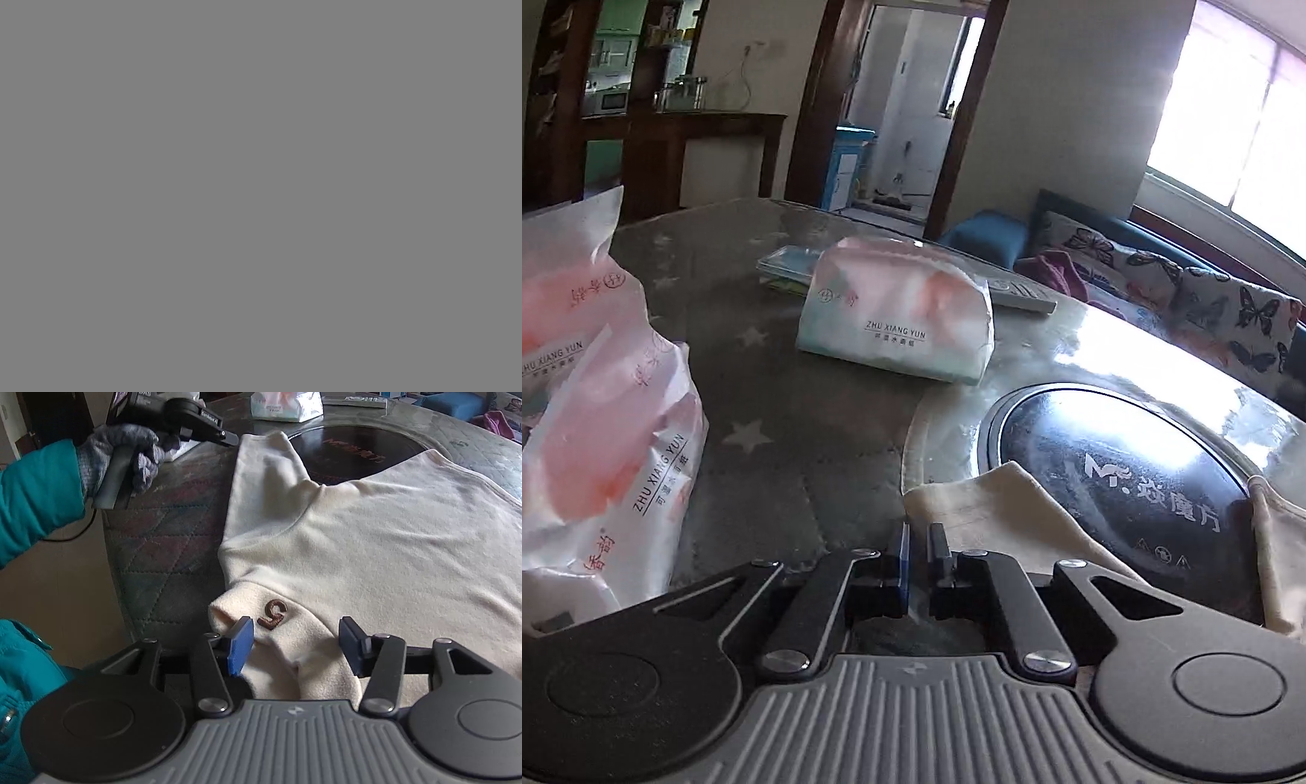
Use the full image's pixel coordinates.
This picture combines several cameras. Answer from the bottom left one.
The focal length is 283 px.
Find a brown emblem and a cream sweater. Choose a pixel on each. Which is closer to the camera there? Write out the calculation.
Brown emblem: at (274, 614), depth ~ 18.0 cm
Cream sweater: at (402, 534), depth ~ 23.7 cm
Comparison: 18.0 < 23.7
Closer: brown emblem
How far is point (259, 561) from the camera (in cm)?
22.4
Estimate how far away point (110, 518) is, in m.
0.315
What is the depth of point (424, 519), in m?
0.249
